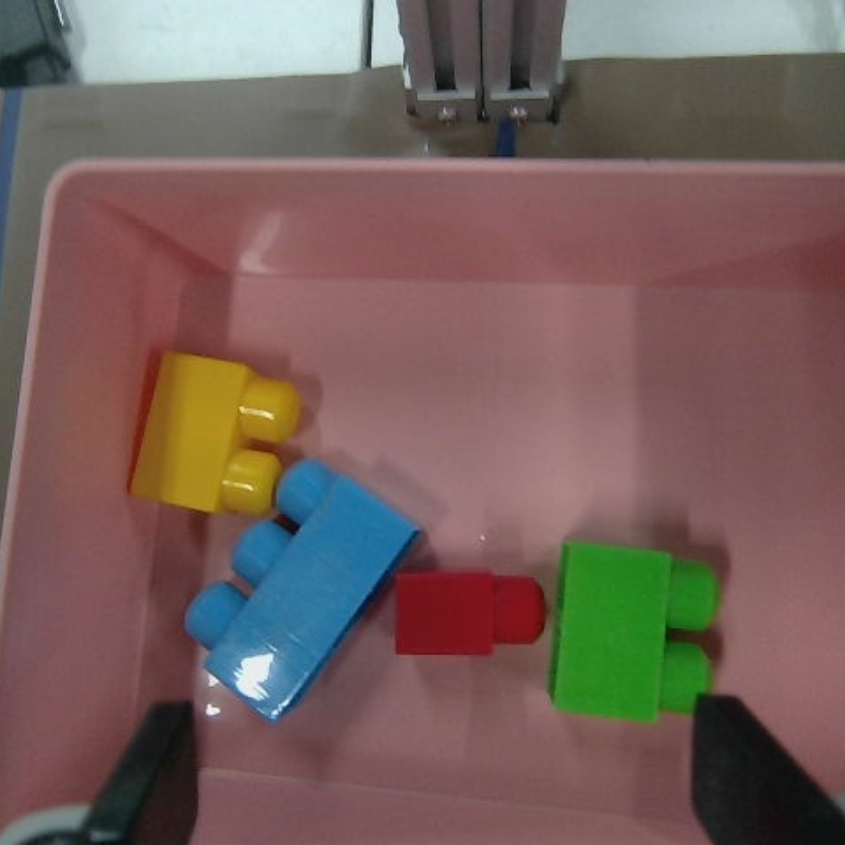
the red block L/R of the gripper = Right
lateral correction for the green brick = 3.1 inches right
TCP advance needed to reach the red block = 6.0 inches
